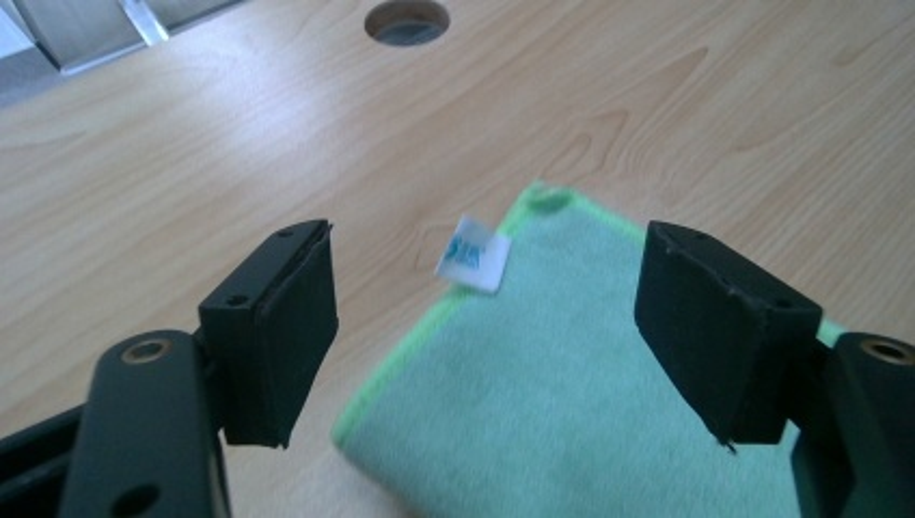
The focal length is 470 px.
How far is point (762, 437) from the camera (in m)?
0.078
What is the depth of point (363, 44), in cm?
25.7
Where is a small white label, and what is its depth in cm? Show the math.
Pixel: (471, 264)
Opposite edges: (465, 283), (486, 229)
Span in pixels = sqrt((486 - 465)^2 + (283 - 229)^2) = 58 px
Real span: about 2.1 cm
Distance from the camera = focal length * real span / span in pixels = 470 * 2.1 / 58 = 17.0 cm
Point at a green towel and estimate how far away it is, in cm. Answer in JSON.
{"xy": [519, 415], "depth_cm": 15.0}
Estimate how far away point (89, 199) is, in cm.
20.4
